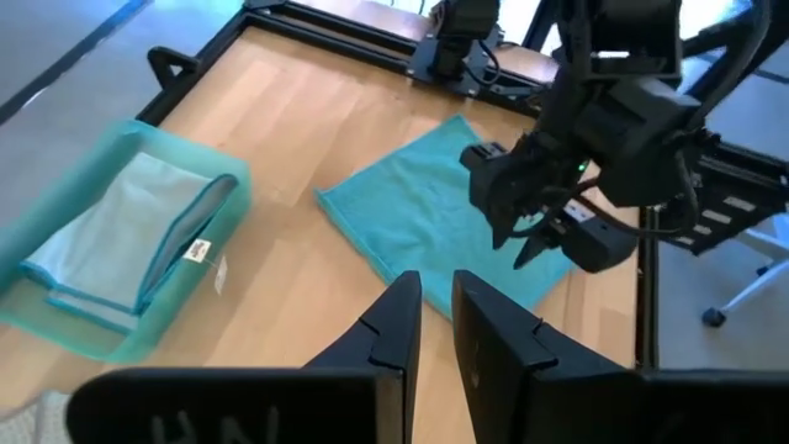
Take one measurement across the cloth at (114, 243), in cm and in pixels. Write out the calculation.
Real size ≈ 20.1 cm
Edge pixels: (69, 308), (171, 164)
Apparent size = √((171 - 69)² + (308 - 164)²) = 176 px
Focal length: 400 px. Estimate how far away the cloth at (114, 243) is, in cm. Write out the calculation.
Distance = focal length × real size / apparent size = 400 × 20.1 / 176 = 45.7 cm
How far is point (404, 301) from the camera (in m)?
0.086
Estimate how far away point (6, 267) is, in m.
0.418
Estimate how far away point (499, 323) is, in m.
0.075
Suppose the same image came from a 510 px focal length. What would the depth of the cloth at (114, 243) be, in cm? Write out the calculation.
Distance = focal length × real size / apparent size = 510 × 20.1 / 176 = 58.2 cm
